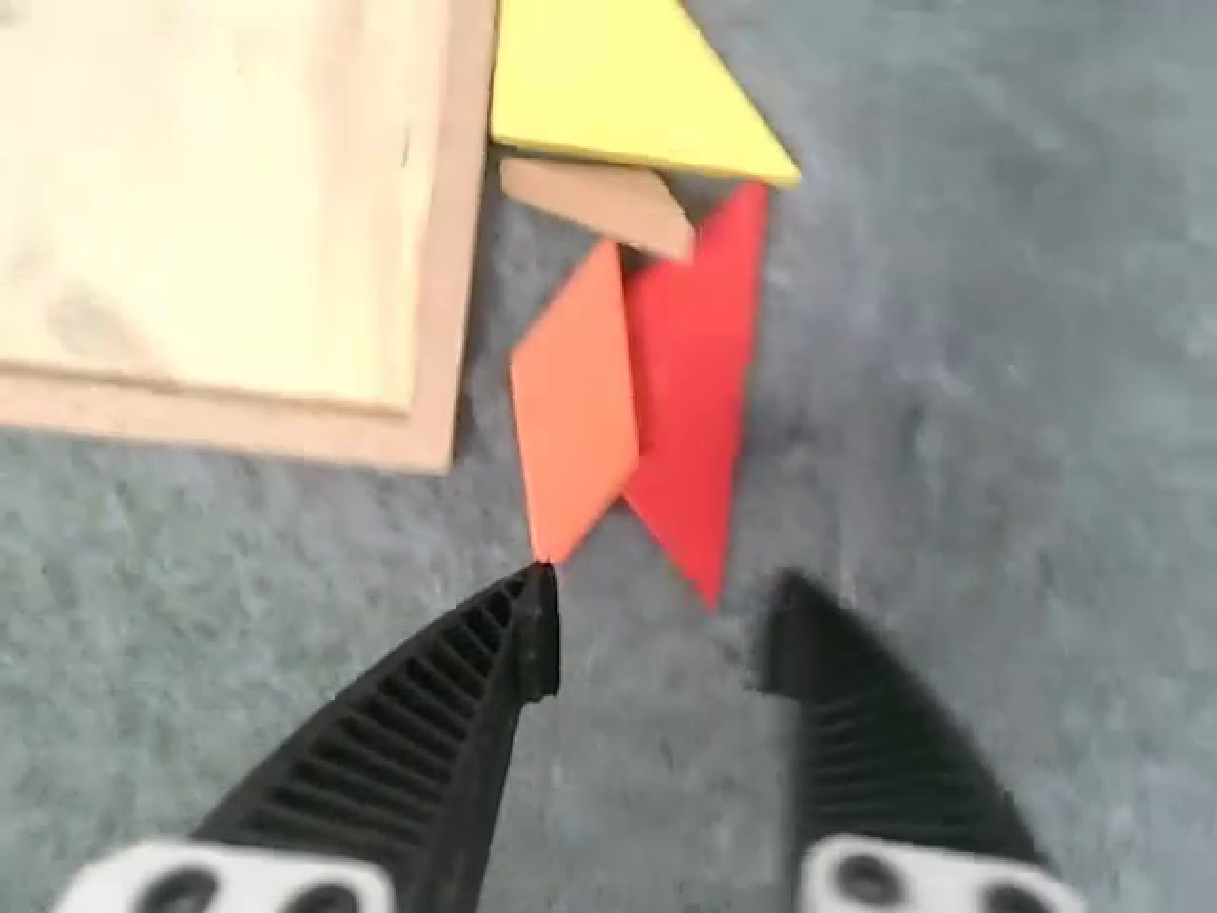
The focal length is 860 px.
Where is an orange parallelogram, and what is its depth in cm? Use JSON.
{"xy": [575, 411], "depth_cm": 19.0}
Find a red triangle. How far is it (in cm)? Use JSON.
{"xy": [698, 407], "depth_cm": 19.7}
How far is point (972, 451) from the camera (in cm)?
21.2
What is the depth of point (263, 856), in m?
0.07
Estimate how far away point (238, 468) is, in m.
0.19
